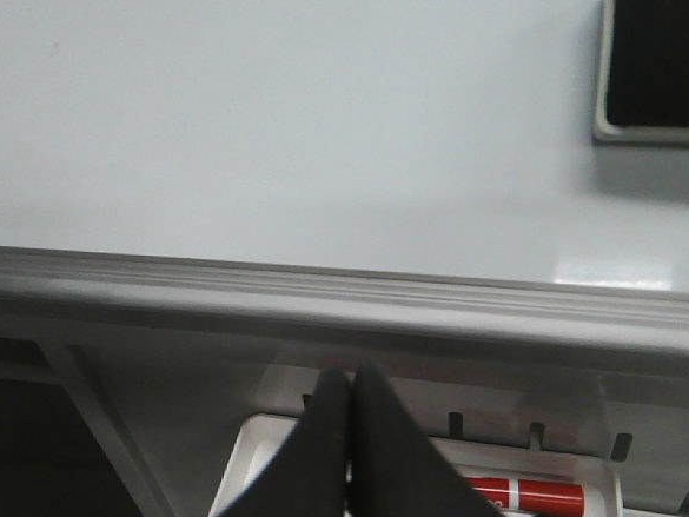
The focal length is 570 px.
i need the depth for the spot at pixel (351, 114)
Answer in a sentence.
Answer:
The distance between the lens and the spot at pixel (351, 114) is 8.4 in.
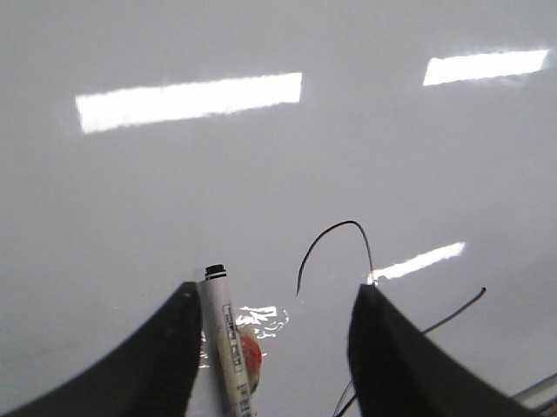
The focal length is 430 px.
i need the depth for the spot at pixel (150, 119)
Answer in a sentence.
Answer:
The distance between the lens and the spot at pixel (150, 119) is 12.8 in.
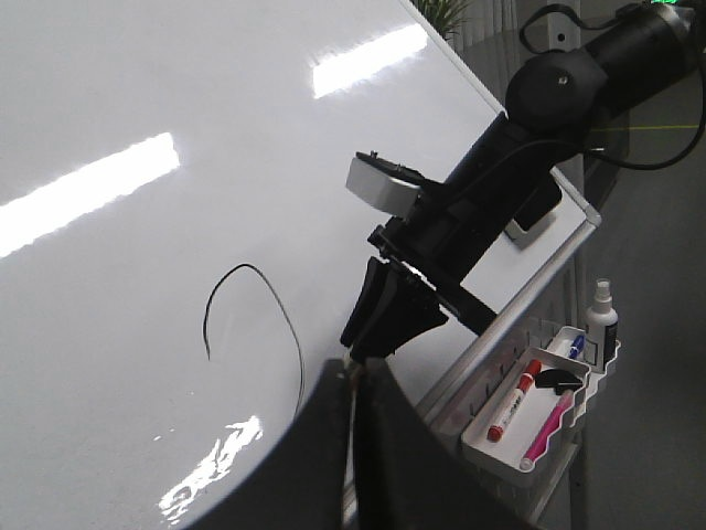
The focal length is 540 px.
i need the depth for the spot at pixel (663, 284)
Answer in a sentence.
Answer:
The distance between the lens and the spot at pixel (663, 284) is 75.8 in.
